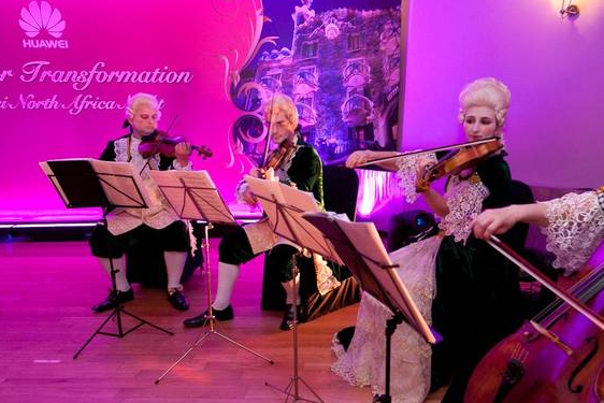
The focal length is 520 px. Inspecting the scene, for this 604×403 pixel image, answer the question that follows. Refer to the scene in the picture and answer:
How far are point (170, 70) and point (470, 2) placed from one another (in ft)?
11.3

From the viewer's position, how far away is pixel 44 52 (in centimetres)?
621

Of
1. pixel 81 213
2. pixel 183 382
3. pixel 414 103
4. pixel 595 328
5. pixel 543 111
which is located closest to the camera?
pixel 595 328

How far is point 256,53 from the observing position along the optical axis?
20.4 ft

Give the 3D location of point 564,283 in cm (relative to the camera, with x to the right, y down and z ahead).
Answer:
(92, 29, 172)

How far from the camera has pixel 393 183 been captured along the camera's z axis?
208 inches

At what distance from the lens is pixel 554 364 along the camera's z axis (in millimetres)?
1316

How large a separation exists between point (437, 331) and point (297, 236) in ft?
2.94

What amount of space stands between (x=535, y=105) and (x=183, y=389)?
10.7ft

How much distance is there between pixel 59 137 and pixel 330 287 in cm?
427

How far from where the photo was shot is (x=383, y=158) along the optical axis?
273 cm

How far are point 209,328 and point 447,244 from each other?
1846 millimetres

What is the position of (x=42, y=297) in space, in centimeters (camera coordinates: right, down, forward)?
(-211, 80, 435)

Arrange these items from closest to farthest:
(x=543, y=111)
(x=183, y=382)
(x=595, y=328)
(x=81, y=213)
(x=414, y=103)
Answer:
1. (x=595, y=328)
2. (x=183, y=382)
3. (x=543, y=111)
4. (x=414, y=103)
5. (x=81, y=213)

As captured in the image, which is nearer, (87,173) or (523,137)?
(87,173)

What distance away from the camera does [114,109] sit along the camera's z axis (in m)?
6.30

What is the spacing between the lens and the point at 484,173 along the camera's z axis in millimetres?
2558

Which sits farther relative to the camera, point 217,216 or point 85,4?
point 85,4

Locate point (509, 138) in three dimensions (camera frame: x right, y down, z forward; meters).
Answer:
(1.71, -0.51, 4.17)

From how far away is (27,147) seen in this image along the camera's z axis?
6306mm

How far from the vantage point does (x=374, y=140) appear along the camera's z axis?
613 cm

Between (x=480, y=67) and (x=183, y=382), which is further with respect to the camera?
(x=480, y=67)

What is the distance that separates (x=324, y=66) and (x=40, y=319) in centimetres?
396
